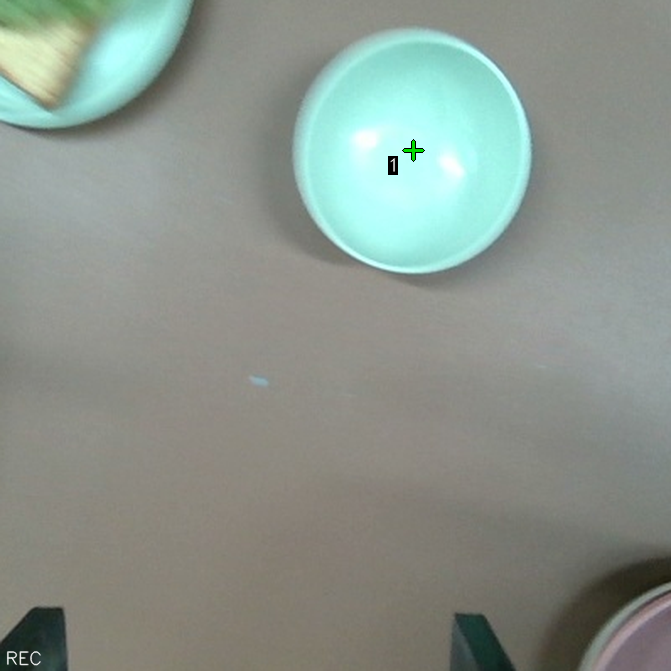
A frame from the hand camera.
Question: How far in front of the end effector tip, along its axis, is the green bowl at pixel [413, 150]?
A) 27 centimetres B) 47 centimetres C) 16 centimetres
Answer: A)

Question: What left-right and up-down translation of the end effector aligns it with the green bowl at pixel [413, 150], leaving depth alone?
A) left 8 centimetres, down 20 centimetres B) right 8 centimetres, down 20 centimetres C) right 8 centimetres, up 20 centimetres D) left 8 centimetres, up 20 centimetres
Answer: C)

